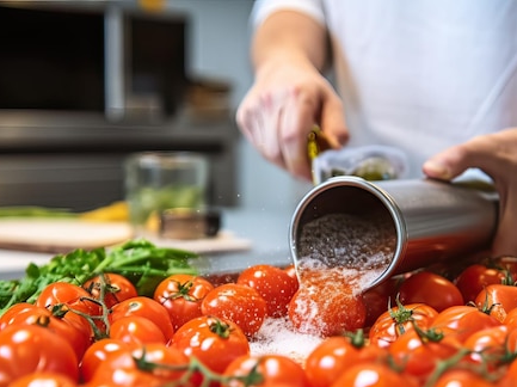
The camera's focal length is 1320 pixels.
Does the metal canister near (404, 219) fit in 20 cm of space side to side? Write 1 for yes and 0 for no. 1
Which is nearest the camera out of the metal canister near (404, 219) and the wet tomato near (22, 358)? The wet tomato.
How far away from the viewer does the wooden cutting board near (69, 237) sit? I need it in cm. 160.5 cm.
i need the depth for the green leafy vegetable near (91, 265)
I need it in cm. 114.4 cm.
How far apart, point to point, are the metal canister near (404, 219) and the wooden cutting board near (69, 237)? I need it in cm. 67.4 cm.
